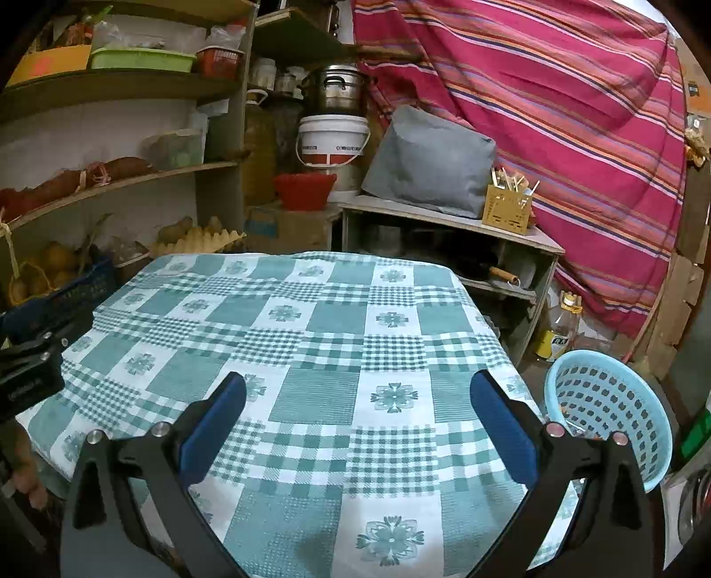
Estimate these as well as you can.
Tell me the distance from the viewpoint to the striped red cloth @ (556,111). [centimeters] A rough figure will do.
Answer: 74 cm
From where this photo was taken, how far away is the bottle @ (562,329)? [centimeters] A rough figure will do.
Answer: 93 cm
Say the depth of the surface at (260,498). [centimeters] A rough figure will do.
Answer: 16 cm
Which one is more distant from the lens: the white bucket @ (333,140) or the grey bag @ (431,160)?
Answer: the white bucket
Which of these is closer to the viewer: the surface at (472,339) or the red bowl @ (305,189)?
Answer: the surface at (472,339)
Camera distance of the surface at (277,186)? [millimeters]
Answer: 906 mm
